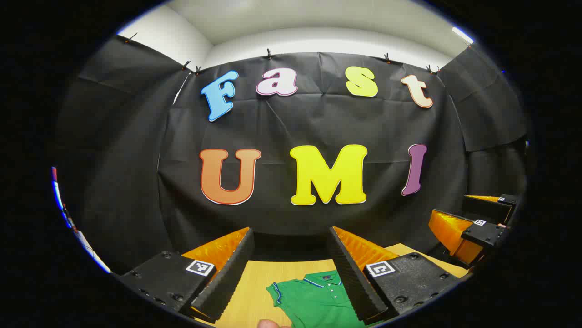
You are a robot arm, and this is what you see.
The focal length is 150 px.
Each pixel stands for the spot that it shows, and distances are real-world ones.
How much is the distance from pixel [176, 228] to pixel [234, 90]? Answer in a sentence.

Taking depth into account, pixel [176, 228] and pixel [234, 90] are 0.90 m apart.

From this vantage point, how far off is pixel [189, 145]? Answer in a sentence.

The camera is separated from pixel [189, 145] by 0.61 m.

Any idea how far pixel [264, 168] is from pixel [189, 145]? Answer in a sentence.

Measured in 3D, the distance from pixel [264, 168] to pixel [189, 145] is 0.43 m.

